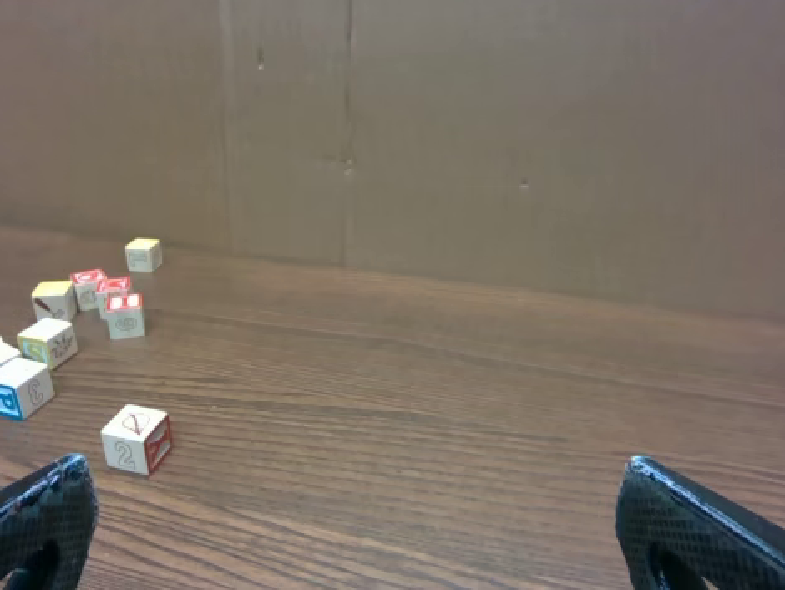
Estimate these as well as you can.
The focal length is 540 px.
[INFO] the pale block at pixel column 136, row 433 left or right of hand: Left
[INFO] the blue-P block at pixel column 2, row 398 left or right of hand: Left
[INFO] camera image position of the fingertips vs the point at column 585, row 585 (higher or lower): Higher
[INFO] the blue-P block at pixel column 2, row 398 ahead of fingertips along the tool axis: 241 millimetres
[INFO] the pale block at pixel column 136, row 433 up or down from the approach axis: Down
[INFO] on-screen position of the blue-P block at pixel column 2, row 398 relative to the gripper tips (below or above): Above
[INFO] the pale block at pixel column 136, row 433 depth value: 335 millimetres
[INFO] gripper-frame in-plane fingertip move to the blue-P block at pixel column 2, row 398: 251 millimetres to the left / 160 millimetres down
